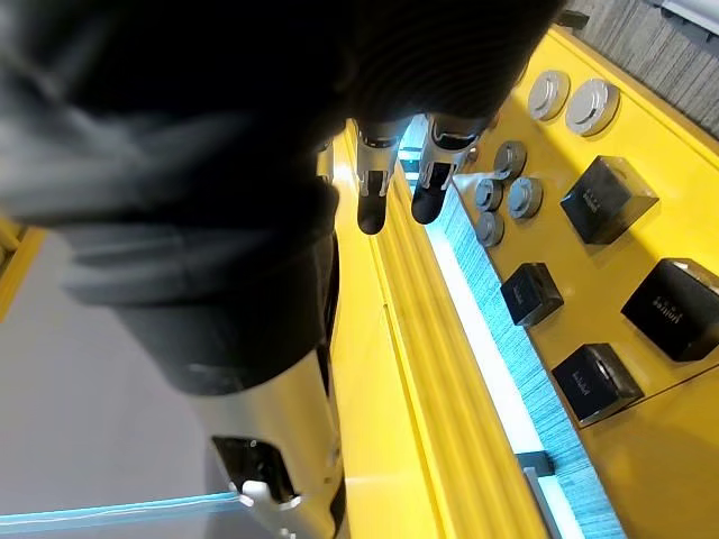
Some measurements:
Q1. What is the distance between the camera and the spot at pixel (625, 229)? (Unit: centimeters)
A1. 49.7 cm

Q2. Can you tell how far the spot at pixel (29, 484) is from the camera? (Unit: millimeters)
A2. 738 mm

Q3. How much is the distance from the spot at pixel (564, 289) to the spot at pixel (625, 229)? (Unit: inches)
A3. 5.5 in

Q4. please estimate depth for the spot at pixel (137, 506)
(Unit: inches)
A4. 29.3 in

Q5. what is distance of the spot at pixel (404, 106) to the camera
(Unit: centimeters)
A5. 8.3 cm

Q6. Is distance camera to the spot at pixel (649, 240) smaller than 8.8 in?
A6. No

